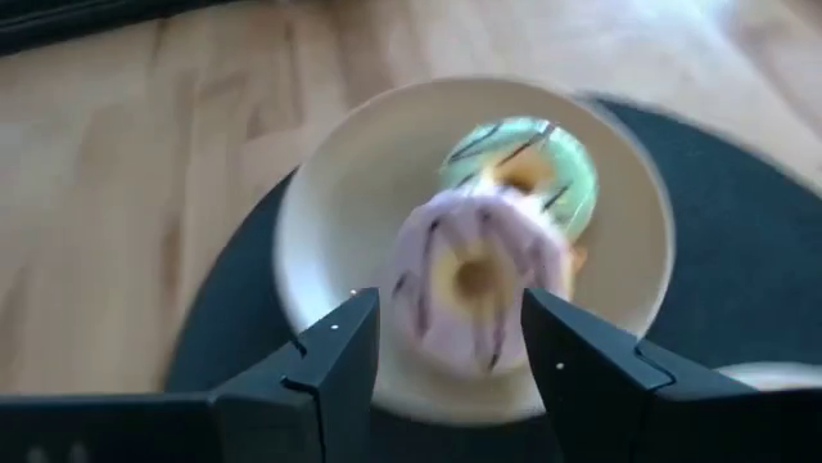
| the white plate at x=366, y=178 vs the green-iced donut gripper proximity | The green-iced donut. |
